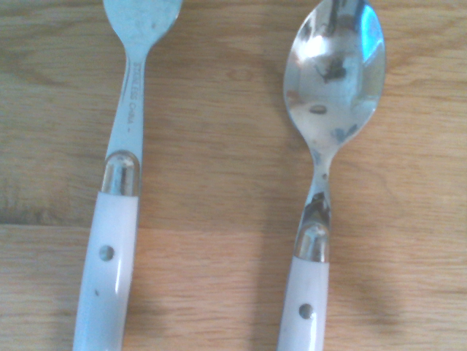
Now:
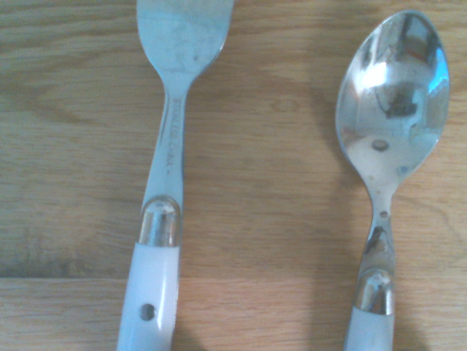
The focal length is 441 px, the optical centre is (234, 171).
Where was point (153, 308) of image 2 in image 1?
[112, 250]
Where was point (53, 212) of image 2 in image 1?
[29, 165]
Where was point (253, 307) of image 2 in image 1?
[207, 256]
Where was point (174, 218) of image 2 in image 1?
[133, 171]
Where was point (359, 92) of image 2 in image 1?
[301, 62]
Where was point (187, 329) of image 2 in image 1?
[147, 275]
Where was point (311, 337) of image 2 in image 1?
[259, 285]
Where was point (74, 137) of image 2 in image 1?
[48, 99]
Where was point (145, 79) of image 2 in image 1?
[114, 47]
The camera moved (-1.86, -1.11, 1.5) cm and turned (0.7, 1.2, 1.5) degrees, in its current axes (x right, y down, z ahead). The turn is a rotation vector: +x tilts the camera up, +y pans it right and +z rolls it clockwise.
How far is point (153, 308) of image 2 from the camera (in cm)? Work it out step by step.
Same point in image 1: (112, 250)
Lens distortion: small
With the camera's turn undone = (112, 250) rotated by (-0.7, -1.2, -1.5) degrees = (104, 259)
Shift in x = 104 − 153 = -49 px
Pixels from centre = 104 − 234 = -130 px
Depth = (focal length × move right − pixels from centre × move ahead) / shift = (441 × (-1.86) − (-130) × 1.5) / (-49) = (-820.26 − (-195)) / (-49) = -625.26 / (-49) = 12.8 cm
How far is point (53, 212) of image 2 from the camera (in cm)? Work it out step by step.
Same point in image 1: (29, 165)
Lens distortion: small
With the camera's turn undone = (29, 165) rotated by (-0.7, -1.2, -1.5) degrees = (18, 176)
Shift in y = 176 − 212 = -36 px
Pixels from centre = 176 − 171 = 5 px
Depth = (focal length × move down − pixels from centre × move ahead) / shift = (441 × (-1.11) − 5 × 1.5) / (-36) = (-489.51 − 7.5) / (-36) = -497.01 / (-36) = 13.8 cm
